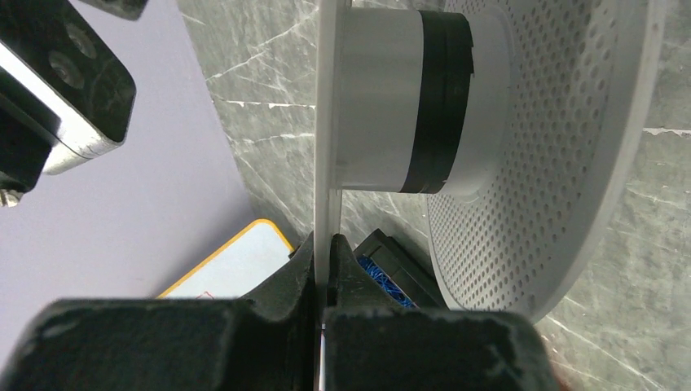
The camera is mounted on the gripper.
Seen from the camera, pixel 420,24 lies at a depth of 0.121 m.
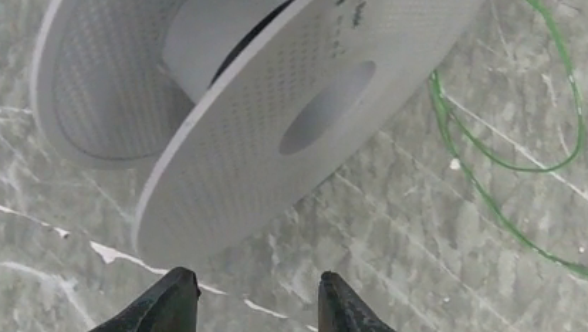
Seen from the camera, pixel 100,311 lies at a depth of 0.399 m.
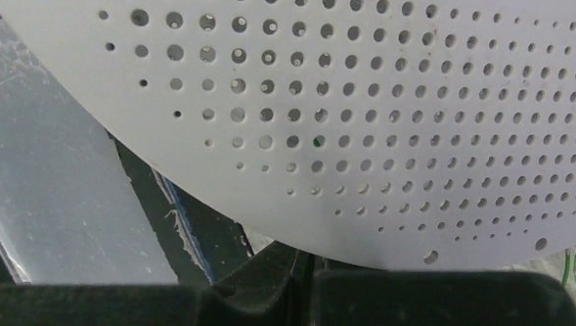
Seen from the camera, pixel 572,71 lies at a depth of 0.077 m.
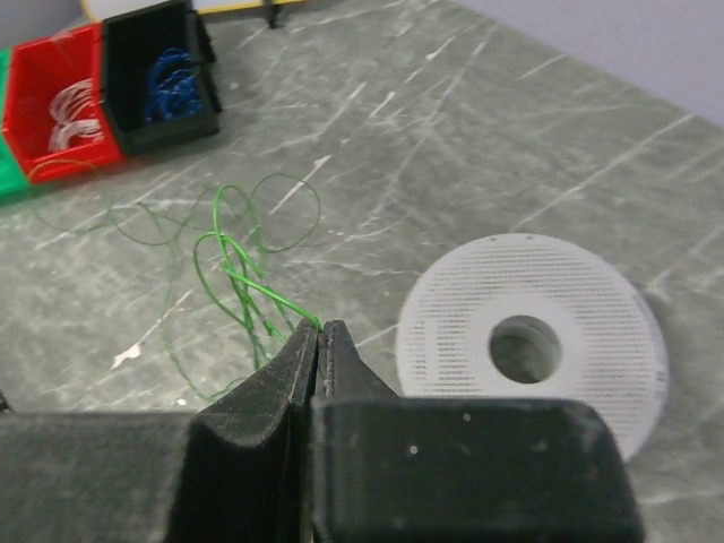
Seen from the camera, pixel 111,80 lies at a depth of 0.565 m.
